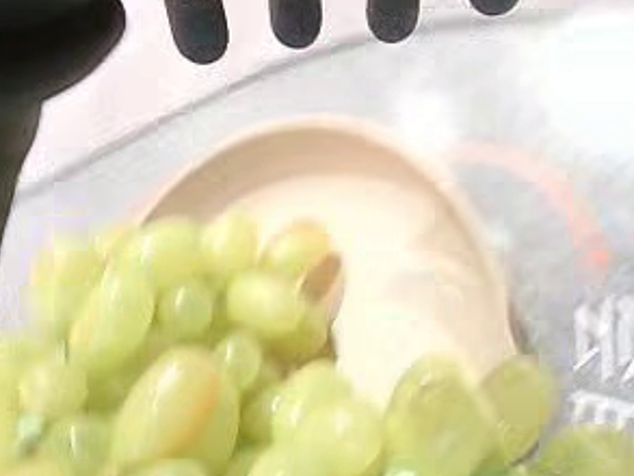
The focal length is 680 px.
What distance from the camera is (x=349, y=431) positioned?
0.566ft

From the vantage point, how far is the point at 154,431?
0.17 meters

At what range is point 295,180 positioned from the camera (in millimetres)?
290

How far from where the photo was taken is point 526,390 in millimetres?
181

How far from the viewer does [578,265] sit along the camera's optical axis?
0.897 feet

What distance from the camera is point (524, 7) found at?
31.9cm

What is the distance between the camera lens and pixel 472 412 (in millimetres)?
171

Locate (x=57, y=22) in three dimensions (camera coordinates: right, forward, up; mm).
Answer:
(-23, 59, 19)

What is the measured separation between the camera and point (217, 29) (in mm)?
165

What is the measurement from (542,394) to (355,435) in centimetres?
5.1

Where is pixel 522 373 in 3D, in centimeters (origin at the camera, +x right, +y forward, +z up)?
(5.5, 18.5, -3.6)

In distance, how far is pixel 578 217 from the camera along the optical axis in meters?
0.28

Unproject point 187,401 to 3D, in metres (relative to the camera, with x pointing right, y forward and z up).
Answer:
(-0.032, 0.177, -0.040)
